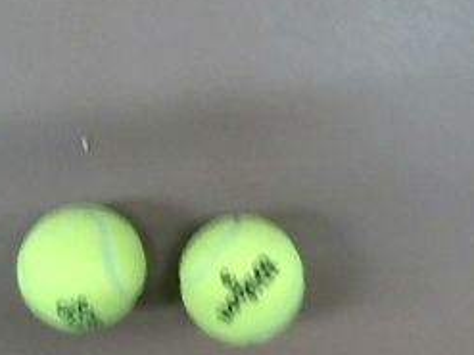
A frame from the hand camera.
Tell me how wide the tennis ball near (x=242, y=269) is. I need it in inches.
It's about 2.5 in across.
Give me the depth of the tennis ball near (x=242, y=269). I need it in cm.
The camera is 38.0 cm from the tennis ball near (x=242, y=269).
